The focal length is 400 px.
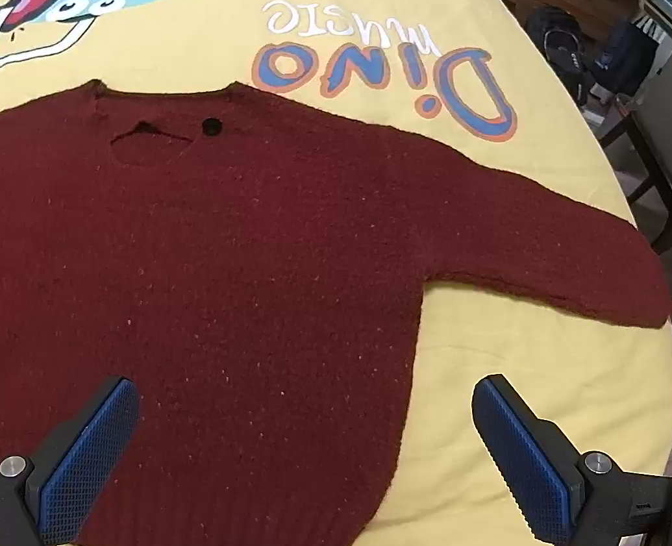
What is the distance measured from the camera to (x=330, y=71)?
17.80 inches

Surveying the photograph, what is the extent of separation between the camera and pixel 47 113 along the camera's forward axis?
34.1cm

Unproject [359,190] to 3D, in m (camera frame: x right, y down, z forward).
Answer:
(0.022, -0.075, 0.363)

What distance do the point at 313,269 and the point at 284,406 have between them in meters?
0.11

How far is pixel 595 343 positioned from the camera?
0.35m

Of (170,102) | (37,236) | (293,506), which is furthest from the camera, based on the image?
(170,102)

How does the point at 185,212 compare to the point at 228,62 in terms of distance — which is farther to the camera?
the point at 228,62

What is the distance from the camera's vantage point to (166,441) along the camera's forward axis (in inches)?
9.77

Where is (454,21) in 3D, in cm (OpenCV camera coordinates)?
(23.2, -46.9, 62.4)

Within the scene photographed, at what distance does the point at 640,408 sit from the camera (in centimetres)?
32.9

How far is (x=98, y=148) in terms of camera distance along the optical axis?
1.122 feet

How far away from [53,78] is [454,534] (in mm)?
667

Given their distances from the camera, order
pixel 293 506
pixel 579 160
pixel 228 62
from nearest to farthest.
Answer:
1. pixel 293 506
2. pixel 228 62
3. pixel 579 160

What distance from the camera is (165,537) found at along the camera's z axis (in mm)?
215

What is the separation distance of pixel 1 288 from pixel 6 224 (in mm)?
70

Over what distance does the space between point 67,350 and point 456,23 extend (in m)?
0.77

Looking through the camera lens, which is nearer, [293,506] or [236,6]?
[293,506]

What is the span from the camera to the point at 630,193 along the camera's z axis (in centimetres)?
134.1

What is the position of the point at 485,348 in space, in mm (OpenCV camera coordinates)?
(132, 67, 332)

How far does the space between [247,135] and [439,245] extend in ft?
0.70

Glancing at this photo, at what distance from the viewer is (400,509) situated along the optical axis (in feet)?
0.87

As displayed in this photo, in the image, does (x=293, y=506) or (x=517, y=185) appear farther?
(x=517, y=185)

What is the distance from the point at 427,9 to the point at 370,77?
32.9 centimetres
